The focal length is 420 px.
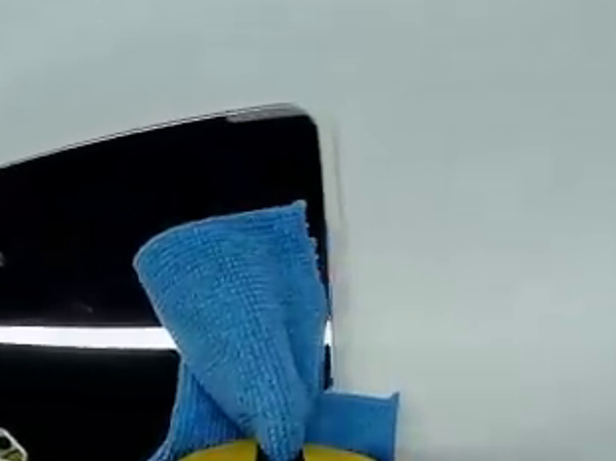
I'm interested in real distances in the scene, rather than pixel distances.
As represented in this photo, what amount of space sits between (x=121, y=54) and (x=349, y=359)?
21.3 cm

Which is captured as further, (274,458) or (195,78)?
(195,78)

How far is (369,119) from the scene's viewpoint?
0.179m

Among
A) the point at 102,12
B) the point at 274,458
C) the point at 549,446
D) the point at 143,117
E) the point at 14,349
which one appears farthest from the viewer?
the point at 102,12

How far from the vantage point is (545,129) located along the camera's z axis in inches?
6.69

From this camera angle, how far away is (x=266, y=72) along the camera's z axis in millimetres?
197

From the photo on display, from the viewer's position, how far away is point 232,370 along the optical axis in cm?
10.3

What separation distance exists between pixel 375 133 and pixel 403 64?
0.046 m

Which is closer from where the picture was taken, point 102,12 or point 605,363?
point 605,363

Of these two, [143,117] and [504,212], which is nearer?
[504,212]

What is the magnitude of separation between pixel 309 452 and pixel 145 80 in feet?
0.653

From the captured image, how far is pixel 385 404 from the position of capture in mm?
121

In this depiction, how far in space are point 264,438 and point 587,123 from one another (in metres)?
0.200

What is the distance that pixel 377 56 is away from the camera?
0.194m

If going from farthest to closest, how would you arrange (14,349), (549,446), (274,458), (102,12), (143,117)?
(102,12)
(143,117)
(14,349)
(549,446)
(274,458)

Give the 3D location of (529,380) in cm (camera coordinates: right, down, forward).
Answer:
(8.3, 5.3, 13.1)

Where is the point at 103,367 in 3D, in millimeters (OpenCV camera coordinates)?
(-80, 54, 144)

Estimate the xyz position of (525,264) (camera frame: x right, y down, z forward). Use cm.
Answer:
(8.6, 1.2, 14.8)

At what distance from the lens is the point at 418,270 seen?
0.497 ft

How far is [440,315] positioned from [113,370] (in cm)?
12.6

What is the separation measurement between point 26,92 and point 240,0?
0.154 m

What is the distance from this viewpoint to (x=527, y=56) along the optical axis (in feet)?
0.619

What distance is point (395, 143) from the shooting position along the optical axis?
17.3 cm
